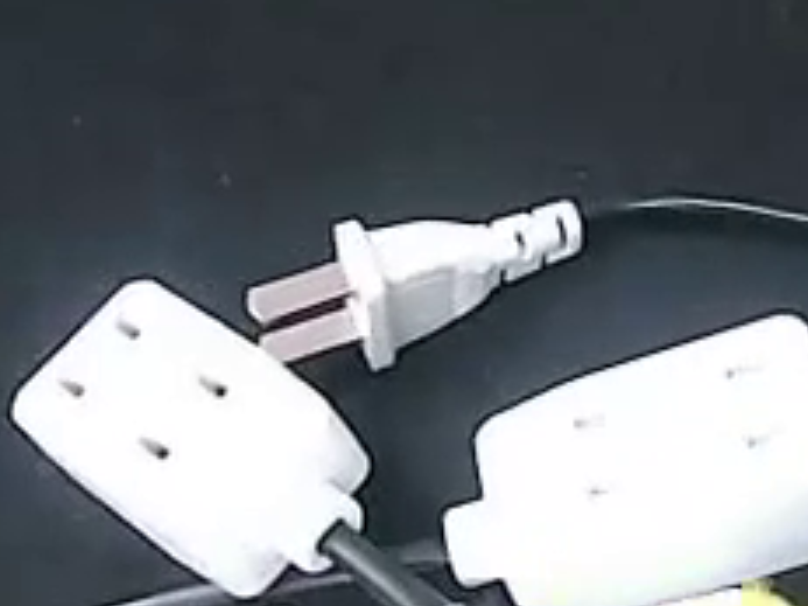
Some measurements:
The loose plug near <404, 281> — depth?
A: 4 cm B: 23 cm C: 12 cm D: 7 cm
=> B
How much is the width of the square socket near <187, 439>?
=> 3 cm
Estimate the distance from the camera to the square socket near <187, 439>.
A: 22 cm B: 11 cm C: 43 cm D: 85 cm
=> A
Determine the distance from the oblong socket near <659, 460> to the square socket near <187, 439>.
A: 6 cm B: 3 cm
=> A
